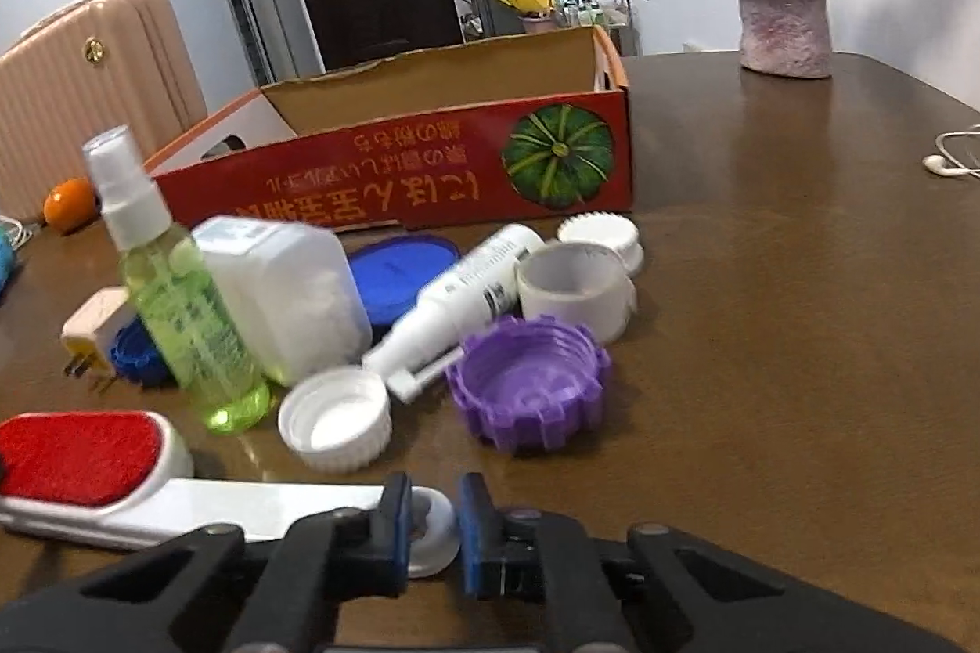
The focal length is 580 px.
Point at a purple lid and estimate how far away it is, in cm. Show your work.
Position in the image: (529, 380)
Endpoints: (450, 387), (604, 380)
Size in pixels = sqrt((604 - 450)^2 + (387 - 380)^2) = 154 px
Real size ≈ 5.2 cm
Depth = focal length * real size / size in pixels = 580 * 5.2 / 154 = 19.6 cm
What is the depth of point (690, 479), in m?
0.168
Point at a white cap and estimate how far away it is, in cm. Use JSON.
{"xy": [133, 207], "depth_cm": 17.9}
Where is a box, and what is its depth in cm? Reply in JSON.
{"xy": [507, 126], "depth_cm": 28.7}
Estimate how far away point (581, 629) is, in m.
0.066
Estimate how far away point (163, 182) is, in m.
0.343
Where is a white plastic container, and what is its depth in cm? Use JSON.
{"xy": [285, 282], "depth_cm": 21.3}
